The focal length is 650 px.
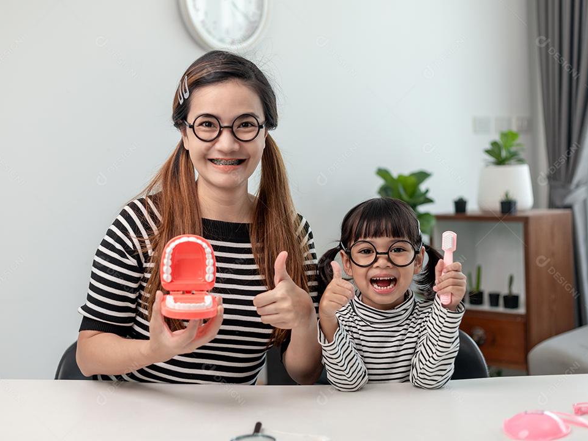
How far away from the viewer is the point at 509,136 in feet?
12.0

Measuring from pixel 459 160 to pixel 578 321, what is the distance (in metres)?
1.25

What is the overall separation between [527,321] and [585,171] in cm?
117

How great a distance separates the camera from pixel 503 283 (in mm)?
3817

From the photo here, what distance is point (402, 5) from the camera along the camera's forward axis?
3.68 meters

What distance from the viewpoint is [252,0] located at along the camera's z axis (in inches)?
117

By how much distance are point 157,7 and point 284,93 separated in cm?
74

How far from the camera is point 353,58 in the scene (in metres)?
3.44

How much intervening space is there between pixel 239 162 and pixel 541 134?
360cm

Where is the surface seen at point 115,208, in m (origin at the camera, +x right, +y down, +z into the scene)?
(-0.72, -0.05, 2.62)

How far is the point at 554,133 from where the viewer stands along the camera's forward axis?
416 cm

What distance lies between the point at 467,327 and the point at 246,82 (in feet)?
8.47

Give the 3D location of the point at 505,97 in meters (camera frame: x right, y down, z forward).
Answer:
(1.40, -0.81, 4.33)

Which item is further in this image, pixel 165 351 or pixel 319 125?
pixel 319 125

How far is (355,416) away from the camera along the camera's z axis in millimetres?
1196

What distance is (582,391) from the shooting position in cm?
132

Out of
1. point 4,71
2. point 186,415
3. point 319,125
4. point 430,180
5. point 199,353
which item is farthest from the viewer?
point 430,180

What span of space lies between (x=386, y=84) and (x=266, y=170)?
85.4 inches

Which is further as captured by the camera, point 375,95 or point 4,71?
point 375,95

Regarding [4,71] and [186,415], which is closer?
[186,415]

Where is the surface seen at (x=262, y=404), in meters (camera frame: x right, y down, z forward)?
(-0.06, 0.36, 1.26)

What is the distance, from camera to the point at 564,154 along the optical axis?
13.4 feet

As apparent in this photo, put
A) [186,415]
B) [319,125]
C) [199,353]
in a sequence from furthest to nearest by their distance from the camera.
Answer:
[319,125]
[199,353]
[186,415]
